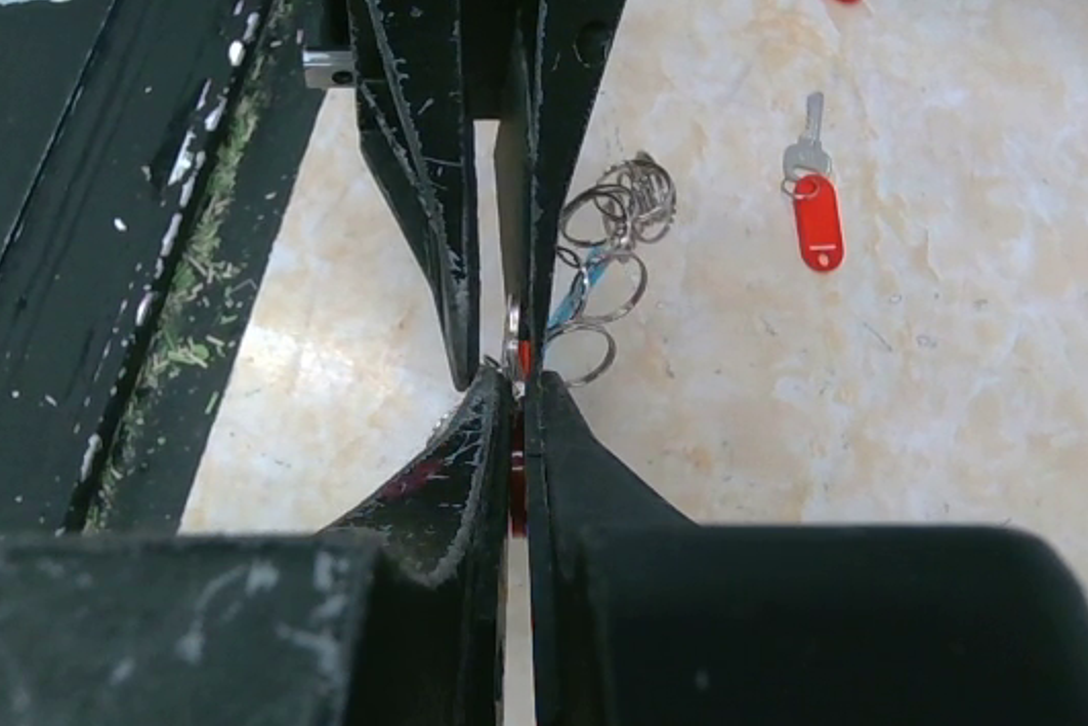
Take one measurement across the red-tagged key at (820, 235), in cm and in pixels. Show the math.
Actual size ~ 4.9 cm
Edges: (810, 174), (826, 271)
Size in the image = sqrt((826 - 810)**2 + (271 - 174)**2) = 98 px
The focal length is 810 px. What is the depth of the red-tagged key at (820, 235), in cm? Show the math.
Distance = focal length * actual size / size in the image = 810 * 4.9 / 98 = 40.5 cm
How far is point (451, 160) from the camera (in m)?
0.168
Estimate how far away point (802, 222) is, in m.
0.393
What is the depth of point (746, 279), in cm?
38.4
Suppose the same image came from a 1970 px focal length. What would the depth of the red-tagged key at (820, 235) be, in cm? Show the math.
Distance = focal length * actual size / size in the image = 1970 * 4.9 / 98 = 98.5 cm
